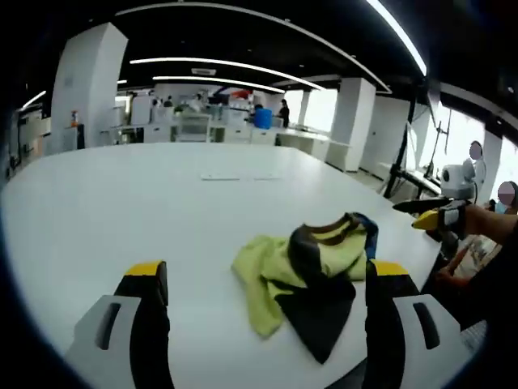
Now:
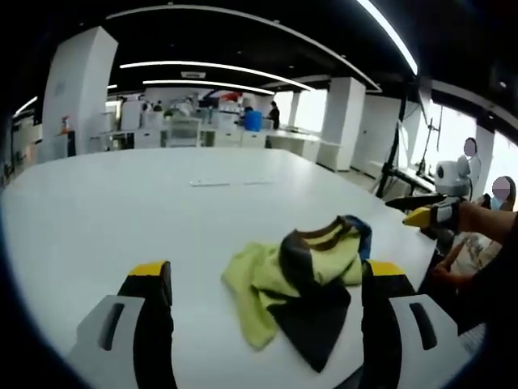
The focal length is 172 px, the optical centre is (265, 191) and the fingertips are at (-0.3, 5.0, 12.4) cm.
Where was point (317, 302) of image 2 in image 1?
[323, 294]
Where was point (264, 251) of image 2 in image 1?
[273, 243]
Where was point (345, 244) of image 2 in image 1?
[352, 240]
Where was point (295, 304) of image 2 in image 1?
[301, 295]
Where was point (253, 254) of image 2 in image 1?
[263, 246]
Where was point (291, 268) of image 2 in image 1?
[299, 261]
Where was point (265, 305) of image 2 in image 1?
[273, 295]
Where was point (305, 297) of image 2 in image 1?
[312, 288]
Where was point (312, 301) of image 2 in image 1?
[318, 292]
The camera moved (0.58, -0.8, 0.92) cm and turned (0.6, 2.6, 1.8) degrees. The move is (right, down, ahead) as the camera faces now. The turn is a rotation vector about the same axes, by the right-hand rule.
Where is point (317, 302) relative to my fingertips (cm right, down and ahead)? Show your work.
Match in image 1: (323, 294)
Lens distortion: too large to triangulate
Depth ≈ 19.5 cm
Right of the camera ≈ 7.2 cm
Down from the camera ≈ 15.5 cm
Offset = (right, down, depth) - fingertips = (7.2, 15.5, 19.5) - (-0.3, 5.0, 12.4) = (7.5, 10.5, 7.1) cm
Between the fingers? no
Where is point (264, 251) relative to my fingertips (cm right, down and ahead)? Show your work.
Match in image 1: (273, 243)
Lens distortion: small
Corrected for the turn = (273, 243) rotated by (-0.6, -2.6, -1.8) degrees = (267, 245)
Shift in y = 245 - 251 = -6 px, too small to triangulate
Depth ≈ 27.6 cm
Right of the camera ≈ -0.3 cm
Down from the camera ≈ 10.1 cm
Offset = (right, down, depth) - fingertips = (-0.3, 10.1, 27.6) - (-0.3, 5.0, 12.4) = (0.0, 5.1, 15.2) cm
Between the fingers? no
